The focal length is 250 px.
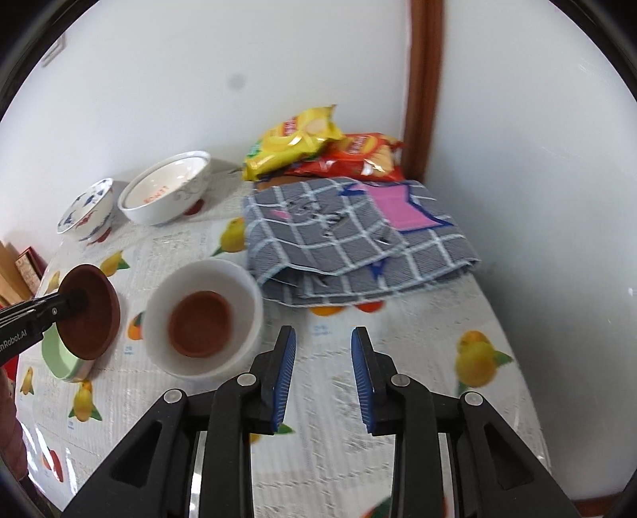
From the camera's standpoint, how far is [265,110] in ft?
1.34

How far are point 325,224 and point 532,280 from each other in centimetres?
33.0

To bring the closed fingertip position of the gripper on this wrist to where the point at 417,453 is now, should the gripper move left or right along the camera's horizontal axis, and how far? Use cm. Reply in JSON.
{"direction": "right", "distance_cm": 2.2}

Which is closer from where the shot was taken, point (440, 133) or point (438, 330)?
point (438, 330)

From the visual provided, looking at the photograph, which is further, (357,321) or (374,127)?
(374,127)

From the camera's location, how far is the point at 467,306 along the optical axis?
251 mm

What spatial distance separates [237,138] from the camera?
43.9 cm

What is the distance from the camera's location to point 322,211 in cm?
30.3

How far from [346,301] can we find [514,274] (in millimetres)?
303

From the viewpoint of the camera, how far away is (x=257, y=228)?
257mm

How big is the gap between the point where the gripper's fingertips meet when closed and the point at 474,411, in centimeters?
8.6

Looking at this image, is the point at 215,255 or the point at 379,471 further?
the point at 215,255

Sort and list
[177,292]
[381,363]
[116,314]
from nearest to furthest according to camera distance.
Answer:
[381,363] < [177,292] < [116,314]

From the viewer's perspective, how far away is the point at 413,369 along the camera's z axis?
0.697ft

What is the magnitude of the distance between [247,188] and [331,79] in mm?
283

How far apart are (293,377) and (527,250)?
14.73 inches

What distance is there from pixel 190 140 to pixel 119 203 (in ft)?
0.66

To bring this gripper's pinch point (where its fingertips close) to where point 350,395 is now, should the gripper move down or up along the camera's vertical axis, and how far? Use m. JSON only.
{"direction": "down", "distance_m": 0.075}

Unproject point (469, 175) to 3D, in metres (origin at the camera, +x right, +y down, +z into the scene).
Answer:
(0.276, -0.181, 0.380)

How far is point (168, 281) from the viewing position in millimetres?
213

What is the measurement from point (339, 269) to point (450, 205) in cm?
35.9

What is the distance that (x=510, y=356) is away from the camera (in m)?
0.21

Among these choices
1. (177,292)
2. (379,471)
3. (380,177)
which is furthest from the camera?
(380,177)

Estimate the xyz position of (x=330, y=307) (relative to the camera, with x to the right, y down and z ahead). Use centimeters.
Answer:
(0.7, 3.8, 25.9)

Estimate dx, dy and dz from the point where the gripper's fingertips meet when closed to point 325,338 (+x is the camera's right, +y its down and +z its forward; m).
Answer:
(0.001, 0.030, 0.109)

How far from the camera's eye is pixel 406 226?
28.5cm

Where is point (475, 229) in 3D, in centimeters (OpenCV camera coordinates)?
(29.1, -8.1, 40.3)
